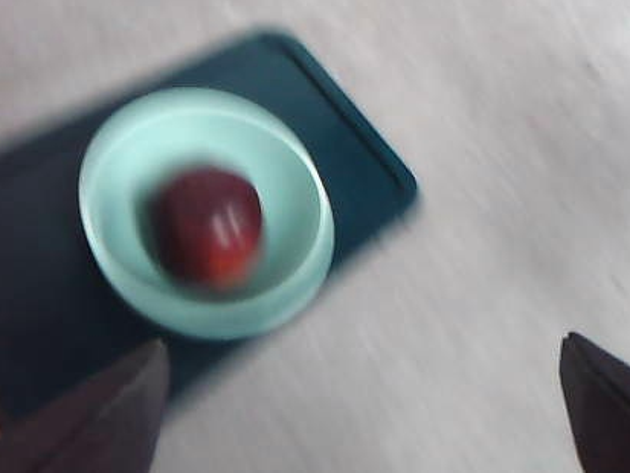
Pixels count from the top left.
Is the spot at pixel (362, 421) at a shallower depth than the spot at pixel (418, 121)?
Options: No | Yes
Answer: Yes
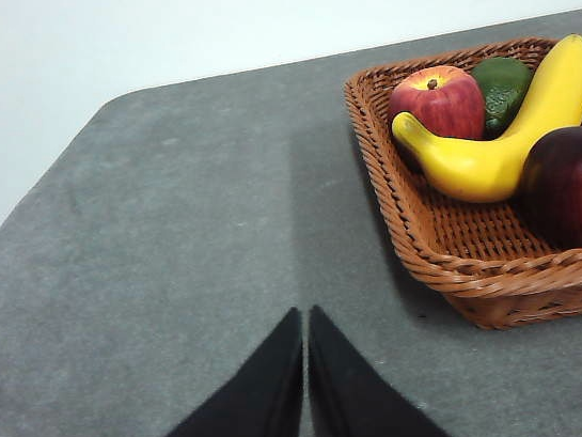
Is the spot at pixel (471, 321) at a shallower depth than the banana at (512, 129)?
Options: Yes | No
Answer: Yes
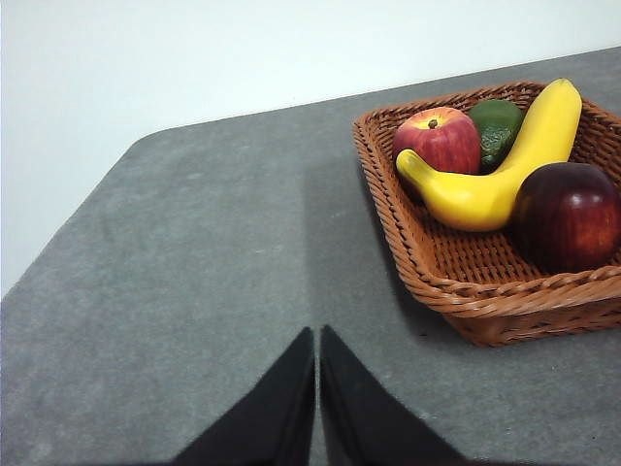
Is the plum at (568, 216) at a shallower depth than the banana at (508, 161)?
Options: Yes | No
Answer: Yes
